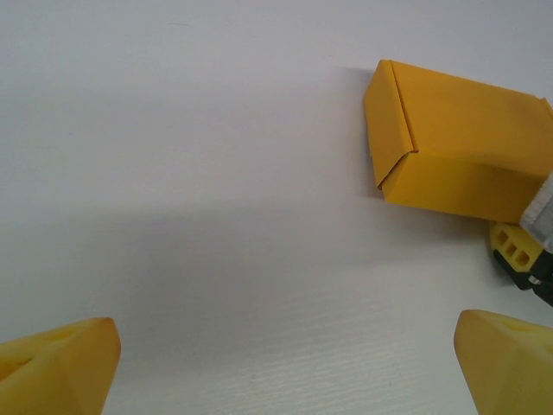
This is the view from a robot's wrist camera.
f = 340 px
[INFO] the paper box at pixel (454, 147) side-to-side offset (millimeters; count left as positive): -103
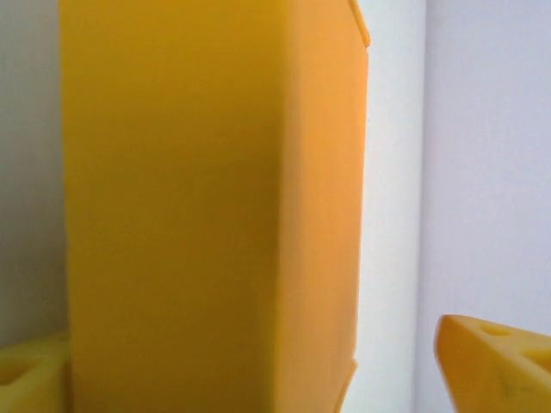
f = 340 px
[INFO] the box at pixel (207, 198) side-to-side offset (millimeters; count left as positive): 14
